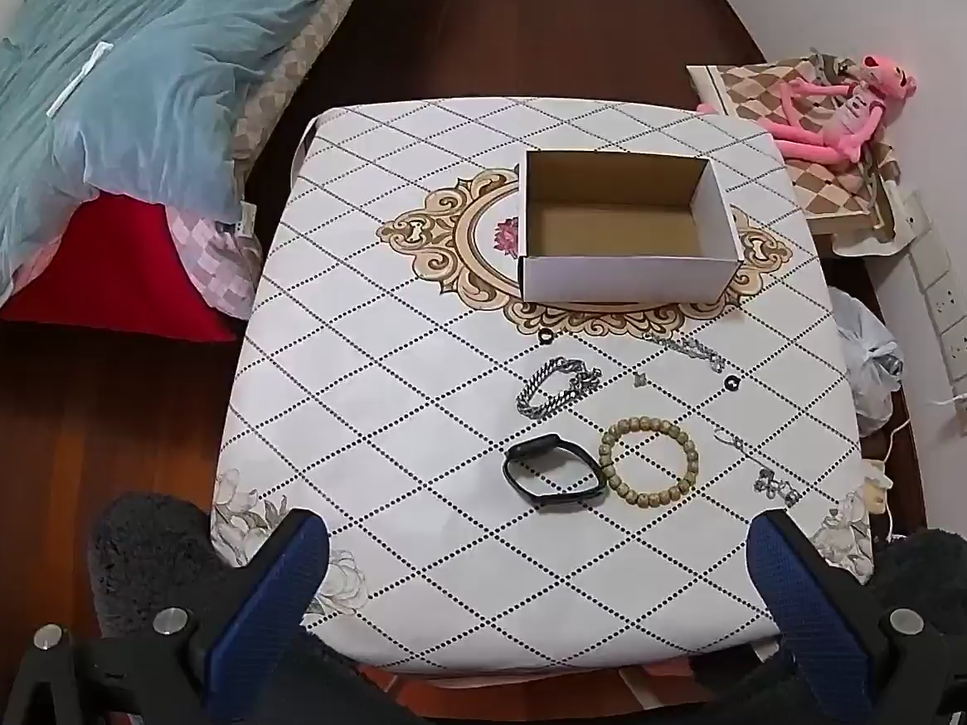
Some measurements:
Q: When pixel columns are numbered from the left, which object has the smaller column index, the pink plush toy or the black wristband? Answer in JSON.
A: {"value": "the black wristband"}
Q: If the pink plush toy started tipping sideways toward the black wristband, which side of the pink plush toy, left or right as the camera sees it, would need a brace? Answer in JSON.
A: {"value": "left"}
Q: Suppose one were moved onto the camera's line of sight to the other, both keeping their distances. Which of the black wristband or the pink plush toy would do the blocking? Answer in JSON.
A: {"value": "the black wristband"}
